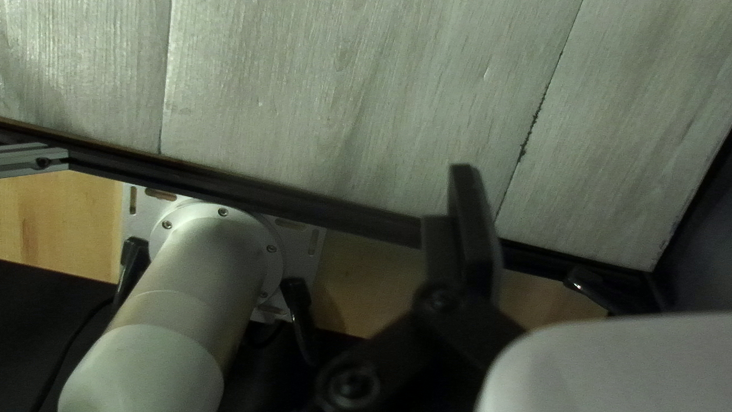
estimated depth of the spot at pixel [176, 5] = 18in
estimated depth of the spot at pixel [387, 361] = 4in
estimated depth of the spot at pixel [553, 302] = 23in
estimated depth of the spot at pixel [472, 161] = 20in
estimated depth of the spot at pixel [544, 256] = 21in
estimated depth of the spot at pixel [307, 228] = 22in
